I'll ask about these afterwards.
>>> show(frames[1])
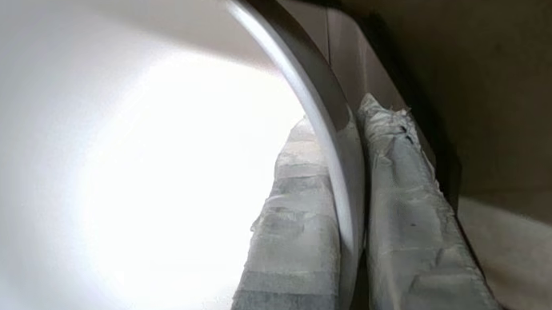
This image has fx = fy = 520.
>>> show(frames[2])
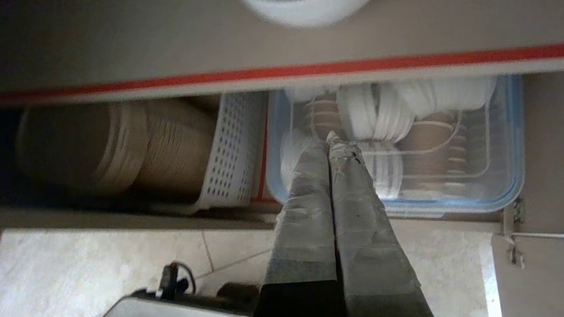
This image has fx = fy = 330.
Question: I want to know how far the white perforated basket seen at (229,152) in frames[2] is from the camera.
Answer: 56.9 centimeters

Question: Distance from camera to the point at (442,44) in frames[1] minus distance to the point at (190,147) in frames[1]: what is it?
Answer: 49.5 centimeters

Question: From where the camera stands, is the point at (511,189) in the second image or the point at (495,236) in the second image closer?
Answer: The point at (511,189) in the second image

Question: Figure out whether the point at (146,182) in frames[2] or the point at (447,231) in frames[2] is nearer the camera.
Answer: The point at (146,182) in frames[2]

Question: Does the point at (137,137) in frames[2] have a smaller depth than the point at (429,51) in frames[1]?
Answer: Yes

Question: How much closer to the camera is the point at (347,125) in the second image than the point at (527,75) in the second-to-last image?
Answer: 17.3 centimeters

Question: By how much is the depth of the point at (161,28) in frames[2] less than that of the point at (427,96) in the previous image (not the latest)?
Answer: 38.2 centimeters

